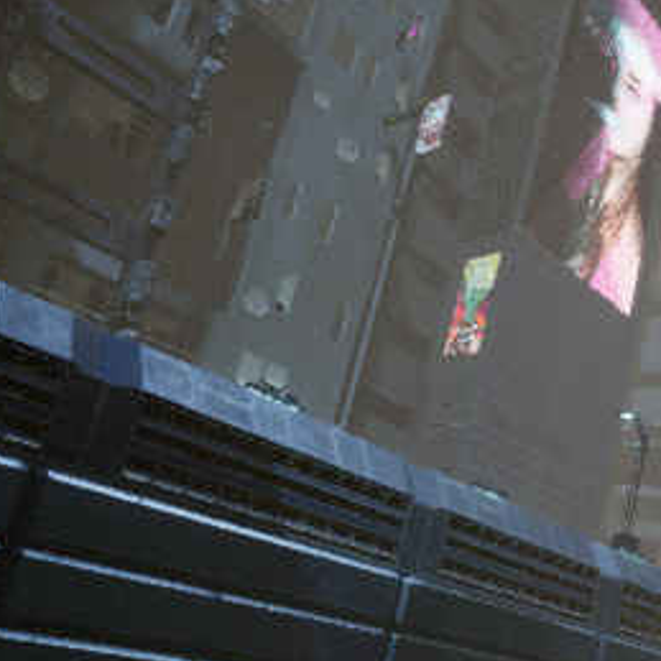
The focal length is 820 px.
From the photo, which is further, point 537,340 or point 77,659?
point 537,340

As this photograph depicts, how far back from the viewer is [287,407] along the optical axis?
13.6 m

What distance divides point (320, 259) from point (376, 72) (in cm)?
746

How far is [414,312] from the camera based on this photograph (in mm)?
33118

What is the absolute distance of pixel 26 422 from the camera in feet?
36.0

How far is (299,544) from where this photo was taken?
1223cm

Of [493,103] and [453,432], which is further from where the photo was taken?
[493,103]

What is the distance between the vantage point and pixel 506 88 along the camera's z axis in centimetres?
3688

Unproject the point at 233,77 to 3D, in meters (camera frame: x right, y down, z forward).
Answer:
(-2.98, -8.36, 31.56)

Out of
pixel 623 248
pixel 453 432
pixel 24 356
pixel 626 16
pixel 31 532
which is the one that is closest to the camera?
pixel 31 532

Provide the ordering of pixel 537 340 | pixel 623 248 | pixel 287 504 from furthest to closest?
pixel 623 248
pixel 537 340
pixel 287 504

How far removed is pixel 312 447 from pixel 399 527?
2240 mm

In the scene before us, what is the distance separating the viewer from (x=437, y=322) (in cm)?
3379

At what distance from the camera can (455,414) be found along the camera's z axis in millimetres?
30793

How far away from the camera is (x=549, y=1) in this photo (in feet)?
121

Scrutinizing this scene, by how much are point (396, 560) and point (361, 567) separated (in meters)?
1.19

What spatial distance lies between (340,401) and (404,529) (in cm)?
1662

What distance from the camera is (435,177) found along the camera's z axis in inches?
1377

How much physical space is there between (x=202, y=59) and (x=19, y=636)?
60.6ft

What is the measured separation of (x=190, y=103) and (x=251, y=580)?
16.9 meters

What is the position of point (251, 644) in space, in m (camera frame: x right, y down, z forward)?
(-1.12, 4.51, 11.44)

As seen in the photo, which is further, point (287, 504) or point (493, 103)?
point (493, 103)

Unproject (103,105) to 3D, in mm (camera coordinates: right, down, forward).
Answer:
(-6244, -6149, 27021)
